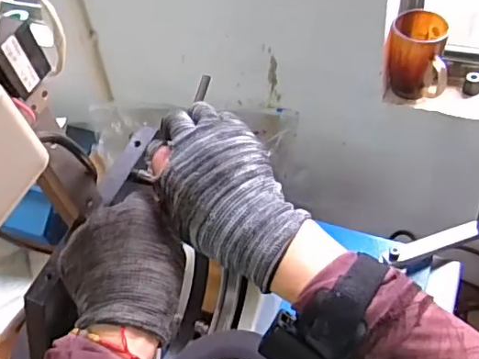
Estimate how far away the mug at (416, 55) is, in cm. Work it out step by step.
Edges: (416, 8), (416, 100)
Actual size ≈ 13.8 cm
Size in the image = 100 - 8 = 92 px
Focal length ≈ 550 px
Distance from the camera = focal length * actual size / size in the image = 550 * 13.8 / 92 = 82.5 cm
